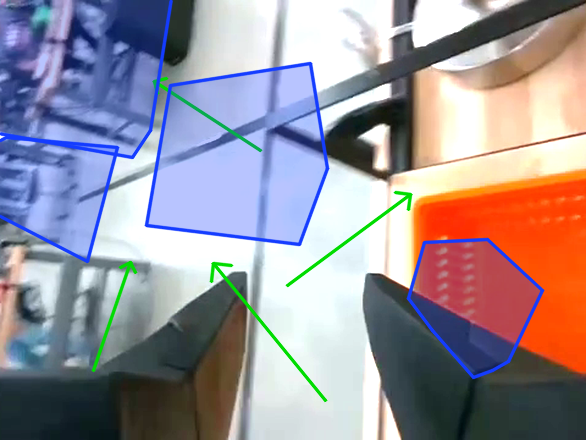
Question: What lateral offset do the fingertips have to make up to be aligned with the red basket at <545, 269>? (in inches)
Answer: 5.9 inches right.

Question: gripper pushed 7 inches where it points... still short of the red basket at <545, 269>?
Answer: No.

